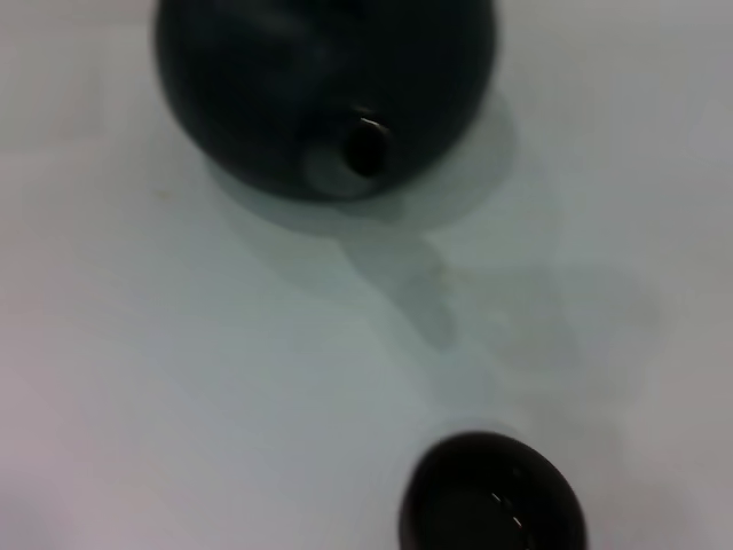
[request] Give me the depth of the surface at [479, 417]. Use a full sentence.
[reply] The image puts the surface at [479, 417] at a depth of 241 millimeters.
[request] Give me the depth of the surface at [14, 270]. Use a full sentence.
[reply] The image puts the surface at [14, 270] at a depth of 263 millimeters.
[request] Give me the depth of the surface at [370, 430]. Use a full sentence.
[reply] The image puts the surface at [370, 430] at a depth of 236 millimeters.
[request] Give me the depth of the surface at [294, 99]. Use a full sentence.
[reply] The image puts the surface at [294, 99] at a depth of 227 millimeters.
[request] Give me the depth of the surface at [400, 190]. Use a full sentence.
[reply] The image puts the surface at [400, 190] at a depth of 298 millimeters.
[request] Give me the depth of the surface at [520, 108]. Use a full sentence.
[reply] The image puts the surface at [520, 108] at a depth of 331 millimeters.
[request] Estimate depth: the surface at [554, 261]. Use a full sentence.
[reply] From the viewpoint of this photo, the surface at [554, 261] is 281 millimeters away.
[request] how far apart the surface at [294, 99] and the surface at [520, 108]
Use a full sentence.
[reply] Taking depth into account, the surface at [294, 99] and the surface at [520, 108] are 143 millimeters apart.
